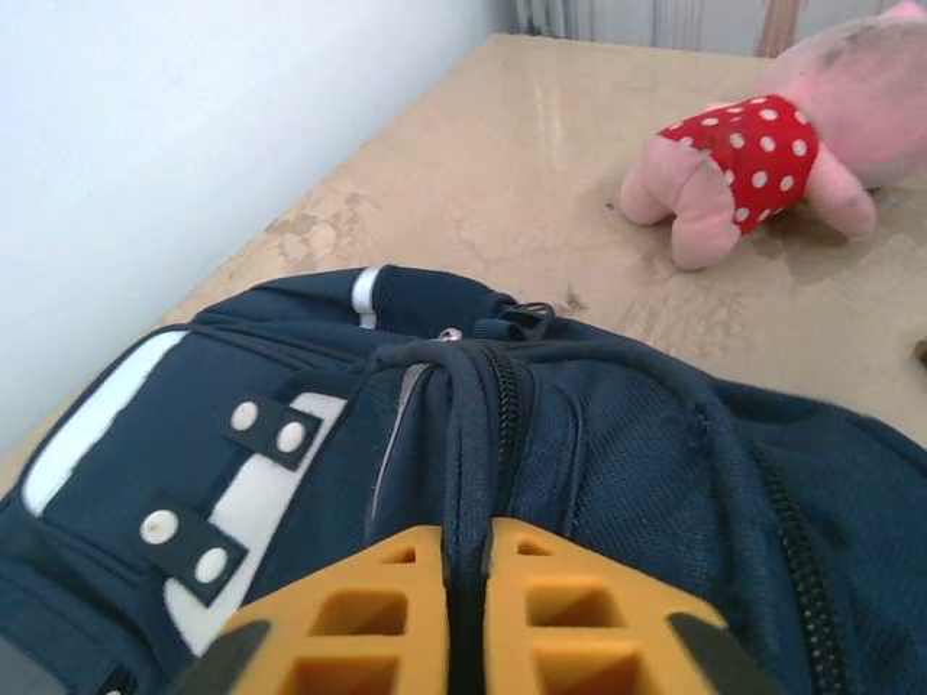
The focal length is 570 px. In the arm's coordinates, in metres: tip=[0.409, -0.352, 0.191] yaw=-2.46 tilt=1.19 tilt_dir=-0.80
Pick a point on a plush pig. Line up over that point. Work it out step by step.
Plush pig: at (753, 146)
Spot straight below the gripper: (462, 549)
Offset right in the picture ~ 0.141 m
Offset up in the picture ~ 0.246 m
Picture right, in the arm's axes = (cos(yaw), sin(yaw)) = (cos(-2.46), sin(-2.46)) = (-0.777, -0.630)
Picture up, in the arm's axes = (-sin(yaw), cos(yaw)) = (0.630, -0.777)
Move = offset right * picture right + offset up * picture up = 0.141 * (-0.777, -0.630) + 0.246 * (0.630, -0.777) = (0.045, -0.280) m
Target = tip + move = (0.409, -0.352) + (0.045, -0.280) = (0.454, -0.632) m
Length of the move = sqrt(0.045**2 + (-0.280)**2) = 0.284 m
Lined up before the move (within 0.02 m)? 0.284 >= 0.02, so no
